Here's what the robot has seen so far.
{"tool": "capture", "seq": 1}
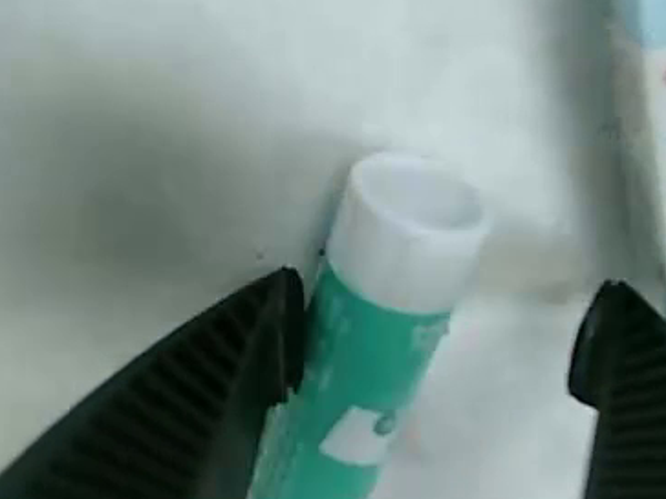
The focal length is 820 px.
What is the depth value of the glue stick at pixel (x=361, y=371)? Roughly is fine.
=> approximately 129 millimetres
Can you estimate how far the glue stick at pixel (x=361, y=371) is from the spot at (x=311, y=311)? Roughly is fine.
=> approximately 13 millimetres
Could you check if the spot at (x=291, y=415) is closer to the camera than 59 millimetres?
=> no
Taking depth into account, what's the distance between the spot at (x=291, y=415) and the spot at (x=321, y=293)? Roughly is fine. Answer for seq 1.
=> approximately 22 millimetres
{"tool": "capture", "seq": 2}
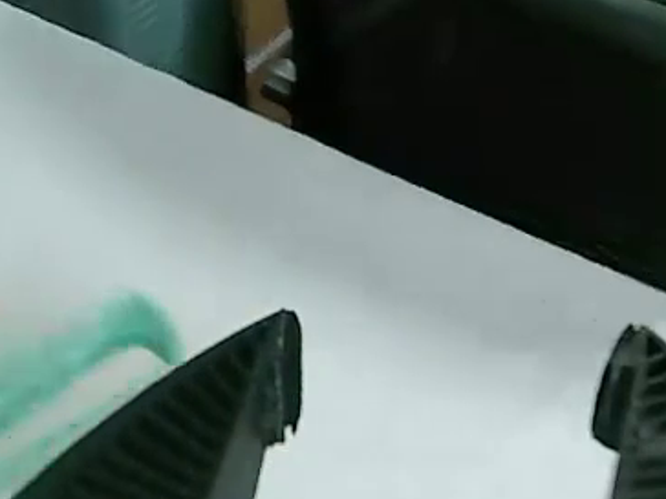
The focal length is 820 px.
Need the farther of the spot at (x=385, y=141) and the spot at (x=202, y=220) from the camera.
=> the spot at (x=385, y=141)
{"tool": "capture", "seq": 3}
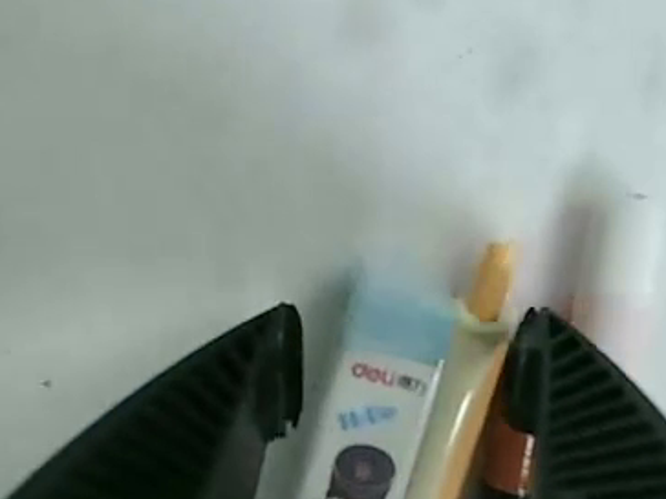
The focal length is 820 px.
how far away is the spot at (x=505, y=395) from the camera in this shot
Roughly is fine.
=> approximately 137 millimetres
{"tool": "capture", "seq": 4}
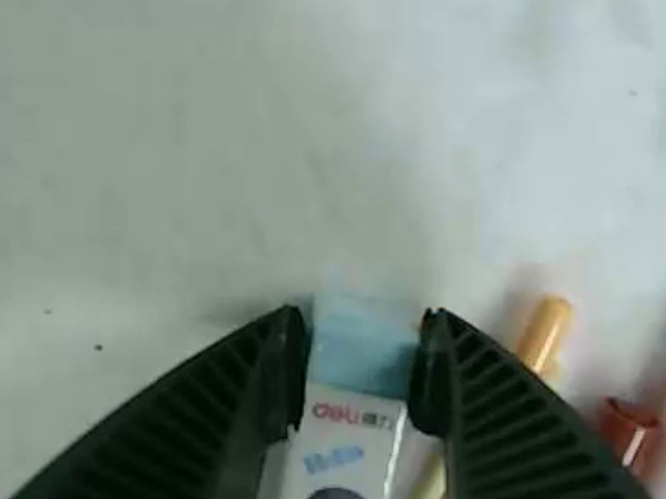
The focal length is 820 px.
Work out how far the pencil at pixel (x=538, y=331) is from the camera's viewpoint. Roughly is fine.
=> approximately 134 millimetres
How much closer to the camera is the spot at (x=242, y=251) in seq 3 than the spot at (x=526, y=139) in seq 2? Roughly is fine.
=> 416 millimetres
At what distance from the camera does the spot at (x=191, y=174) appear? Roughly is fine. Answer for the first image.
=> approximately 127 millimetres
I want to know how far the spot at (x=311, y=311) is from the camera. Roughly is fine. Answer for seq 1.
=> approximately 133 millimetres
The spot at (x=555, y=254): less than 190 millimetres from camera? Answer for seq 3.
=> yes
